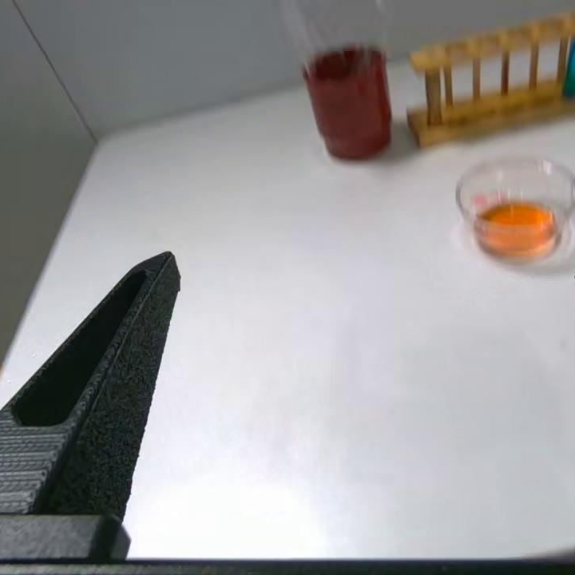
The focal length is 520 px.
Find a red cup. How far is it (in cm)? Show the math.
Position in the image: (362, 106)
Edges: (342, 49), (356, 159)
Size in pixels = √((356 - 342)² + (159 - 49)²) = 111 px
Physical size ≈ 11.0 cm
Depth = focal length × physical size / size in pixels = 520 × 11.0 / 111 = 51.5 cm
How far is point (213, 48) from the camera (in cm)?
64.1
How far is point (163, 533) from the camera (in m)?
0.298
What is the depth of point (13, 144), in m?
0.706
